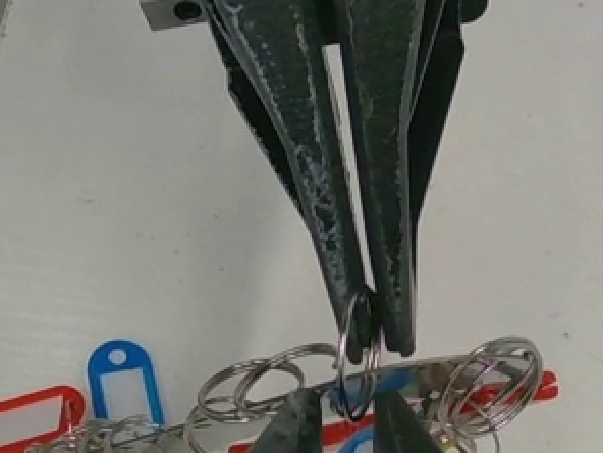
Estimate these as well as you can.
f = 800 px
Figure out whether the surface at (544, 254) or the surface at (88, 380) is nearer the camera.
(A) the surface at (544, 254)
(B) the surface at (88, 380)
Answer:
B
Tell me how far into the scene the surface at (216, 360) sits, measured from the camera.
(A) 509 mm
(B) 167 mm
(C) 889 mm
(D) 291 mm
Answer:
D
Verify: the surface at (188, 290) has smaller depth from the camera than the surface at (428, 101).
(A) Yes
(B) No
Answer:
B
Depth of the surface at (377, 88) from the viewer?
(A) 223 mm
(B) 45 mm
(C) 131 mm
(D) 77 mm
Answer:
C
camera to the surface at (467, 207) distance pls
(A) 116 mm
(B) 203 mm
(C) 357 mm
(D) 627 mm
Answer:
C
